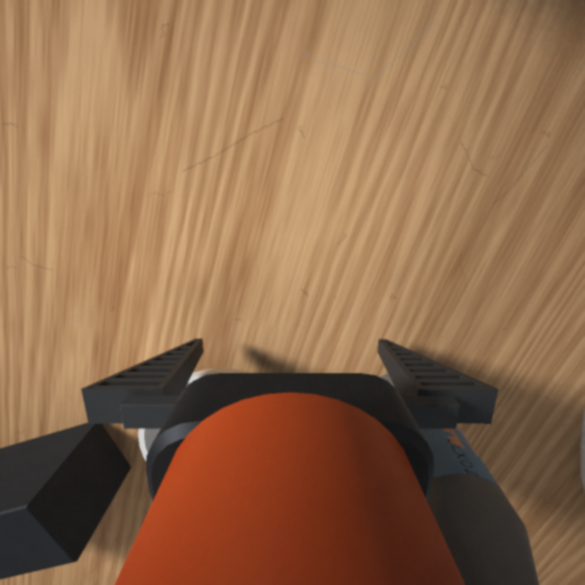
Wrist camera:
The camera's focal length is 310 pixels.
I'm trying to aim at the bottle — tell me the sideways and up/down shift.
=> 6.3 cm right / 3.1 cm down
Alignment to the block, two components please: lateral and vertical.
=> 11.9 cm left / 7.2 cm down
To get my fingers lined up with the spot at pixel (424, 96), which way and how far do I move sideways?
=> 5.9 cm right
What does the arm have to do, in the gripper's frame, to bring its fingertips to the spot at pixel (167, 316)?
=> 6.9 cm left / 1.1 cm up / 1.6 cm forward
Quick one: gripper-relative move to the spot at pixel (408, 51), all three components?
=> 5.0 cm right / 13.2 cm up / 0.6 cm forward
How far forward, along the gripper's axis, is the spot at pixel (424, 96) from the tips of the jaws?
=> roughly 0.7 cm
